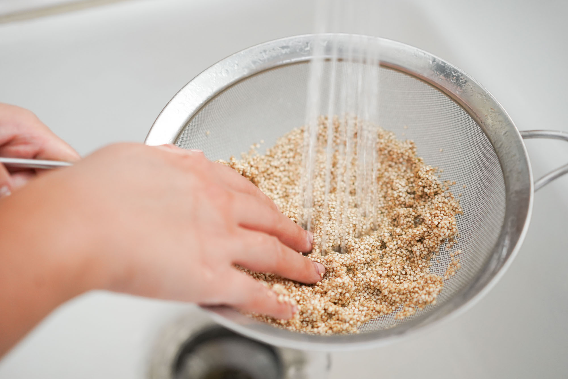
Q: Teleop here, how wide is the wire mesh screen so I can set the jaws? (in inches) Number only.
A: 6.9
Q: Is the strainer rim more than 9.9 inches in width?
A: nope
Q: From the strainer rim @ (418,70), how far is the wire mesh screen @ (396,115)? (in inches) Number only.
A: 1.5
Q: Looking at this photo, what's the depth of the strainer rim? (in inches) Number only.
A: 10.6
